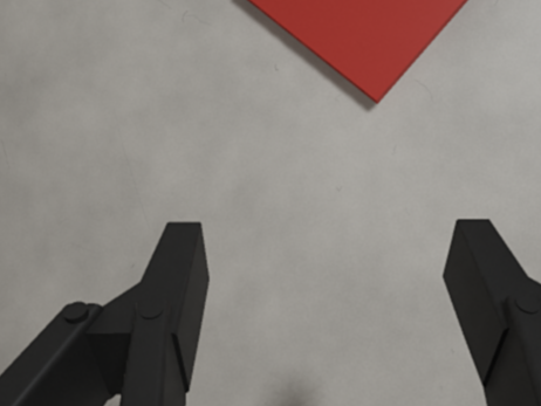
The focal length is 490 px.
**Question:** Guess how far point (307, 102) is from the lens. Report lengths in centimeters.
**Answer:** 25.1

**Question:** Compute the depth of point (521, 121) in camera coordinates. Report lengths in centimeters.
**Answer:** 22.0

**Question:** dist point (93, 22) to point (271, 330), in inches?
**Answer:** 8.1

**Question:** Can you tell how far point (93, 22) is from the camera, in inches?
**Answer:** 11.6

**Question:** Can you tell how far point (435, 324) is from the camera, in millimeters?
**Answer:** 224

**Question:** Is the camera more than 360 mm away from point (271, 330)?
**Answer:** no

